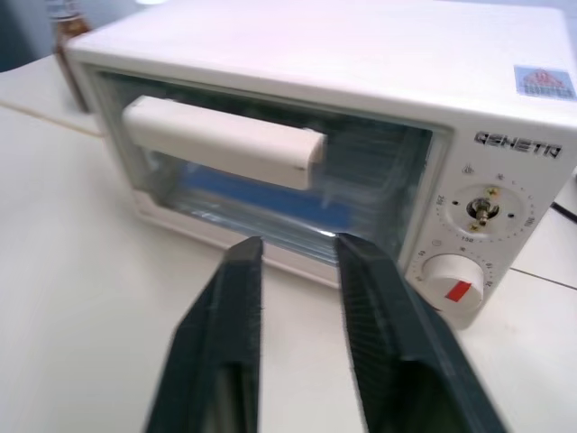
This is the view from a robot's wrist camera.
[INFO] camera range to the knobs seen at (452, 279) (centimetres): 22
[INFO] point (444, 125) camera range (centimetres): 18
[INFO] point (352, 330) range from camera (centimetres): 8
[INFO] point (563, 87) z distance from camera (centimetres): 17
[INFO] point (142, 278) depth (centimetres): 33
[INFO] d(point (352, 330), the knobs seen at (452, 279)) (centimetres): 17
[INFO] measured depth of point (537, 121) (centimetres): 16
